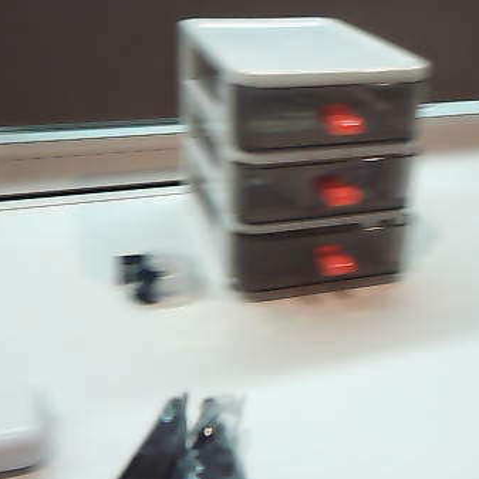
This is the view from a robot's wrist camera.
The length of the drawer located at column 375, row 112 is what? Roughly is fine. about 12 cm
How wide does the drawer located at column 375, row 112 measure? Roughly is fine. about 4 cm
